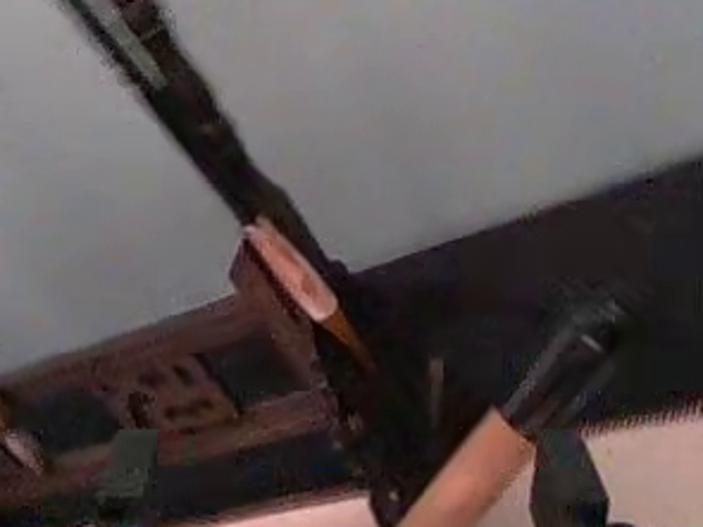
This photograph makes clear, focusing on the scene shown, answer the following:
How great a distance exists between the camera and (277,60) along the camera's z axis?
0.431 metres

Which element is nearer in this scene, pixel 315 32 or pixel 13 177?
pixel 315 32

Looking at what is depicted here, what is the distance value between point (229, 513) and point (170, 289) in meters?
0.172

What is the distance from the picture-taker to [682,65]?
1.333 feet

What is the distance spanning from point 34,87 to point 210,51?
0.319ft

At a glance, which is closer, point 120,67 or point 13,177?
point 120,67

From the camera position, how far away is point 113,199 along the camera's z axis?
497mm

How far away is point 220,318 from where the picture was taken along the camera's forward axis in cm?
30.9

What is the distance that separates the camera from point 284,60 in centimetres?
43.1

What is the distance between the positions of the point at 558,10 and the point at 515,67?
0.032 metres

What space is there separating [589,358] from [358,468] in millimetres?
118

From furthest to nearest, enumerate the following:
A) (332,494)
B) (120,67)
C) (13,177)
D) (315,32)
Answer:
(13,177)
(315,32)
(332,494)
(120,67)

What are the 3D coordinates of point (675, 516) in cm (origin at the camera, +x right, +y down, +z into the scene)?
(9.6, 7.5, 29.4)

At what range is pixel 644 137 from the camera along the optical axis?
430 millimetres

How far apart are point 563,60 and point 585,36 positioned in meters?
0.014

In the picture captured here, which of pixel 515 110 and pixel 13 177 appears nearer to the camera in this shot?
pixel 515 110

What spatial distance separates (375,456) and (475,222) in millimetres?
192

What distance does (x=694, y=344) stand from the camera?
1.115ft

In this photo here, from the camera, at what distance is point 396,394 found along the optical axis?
324 mm

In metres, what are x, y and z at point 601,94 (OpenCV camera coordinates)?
(0.112, -0.076, 0.421)

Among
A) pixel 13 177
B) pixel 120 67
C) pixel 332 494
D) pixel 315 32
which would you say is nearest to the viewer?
pixel 120 67

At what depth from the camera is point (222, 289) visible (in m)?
0.525

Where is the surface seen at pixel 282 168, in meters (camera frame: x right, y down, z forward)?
(-0.035, -0.048, 0.468)
